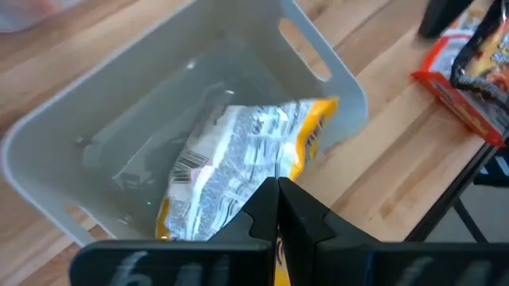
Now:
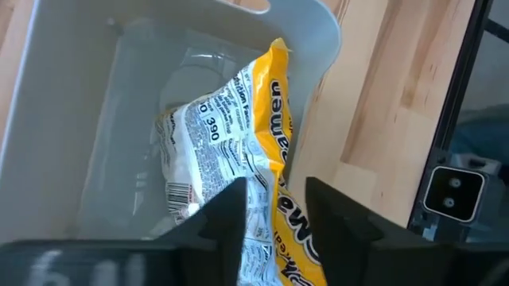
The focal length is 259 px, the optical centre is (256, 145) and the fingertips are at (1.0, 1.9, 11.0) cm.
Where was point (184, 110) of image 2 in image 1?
[241, 106]
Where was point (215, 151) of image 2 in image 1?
[250, 141]
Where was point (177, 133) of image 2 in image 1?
[224, 118]
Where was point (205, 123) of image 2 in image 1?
[254, 120]
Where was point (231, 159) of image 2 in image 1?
[261, 150]
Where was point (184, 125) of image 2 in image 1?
[235, 115]
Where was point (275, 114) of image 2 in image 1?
[312, 136]
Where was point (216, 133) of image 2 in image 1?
[258, 130]
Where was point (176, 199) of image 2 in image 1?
[186, 163]
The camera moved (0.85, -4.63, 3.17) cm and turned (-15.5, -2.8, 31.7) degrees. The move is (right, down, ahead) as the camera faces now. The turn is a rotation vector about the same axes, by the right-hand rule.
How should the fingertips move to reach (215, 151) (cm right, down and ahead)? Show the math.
Same point in image 1: (250, 141)
Lens distortion: small
Without the rotation = (250, 141) rotated by (15.5, 2.8, -31.7) degrees = (241, 73)
Parallax in y = 73 - 151 = -78 px
Pixels from centre = 73 - 145 = -72 px
Depth = (focal length * move down - pixels from centre * move ahead) / parallax = (259 * (-4.63) - (-72) * 3.17) / (-78) = (-1199.17 - (-228.24)) / (-78) = -970.93 / (-78) = 12.4 cm
Right of the camera = (x - centre x) * depth / focal length = (215 - 256) * 12.4 / 259 = -2.0 cm
Down from the camera = (y - centre y) * depth / focal length = (151 - 145) * 12.4 / 259 = 0.3 cm
Offset = (right, down, depth) - fingertips = (-2.0, 0.3, 12.4) - (1.0, 1.9, 11.0) = (-3.0, -1.6, 1.4) cm
Between the fingers? no
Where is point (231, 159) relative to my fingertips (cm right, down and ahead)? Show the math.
Same point in image 1: (261, 150)
Lens distortion: small
Without the rotation = (261, 150) rotated by (15.5, 2.8, -31.7) degrees = (256, 75)
Parallax in y = 75 - 159 = -84 px
Pixels from centre = 75 - 145 = -70 px
Depth = (focal length * move down - pixels from centre * move ahead) / parallax = (259 * (-4.63) - (-70) * 3.17) / (-84) = (-1199.17 - (-221.9)) / (-84) = -977.27 / (-84) = 11.6 cm
Right of the camera = (x - centre x) * depth / focal length = (231 - 256) * 11.6 / 259 = -1.1 cm
Down from the camera = (y - centre y) * depth / focal length = (159 - 145) * 11.6 / 259 = 0.6 cm
Offset = (right, down, depth) - fingertips = (-1.1, 0.6, 11.6) - (1.0, 1.9, 11.0) = (-2.1, -1.3, 0.6) cm
Between the fingers? maybe
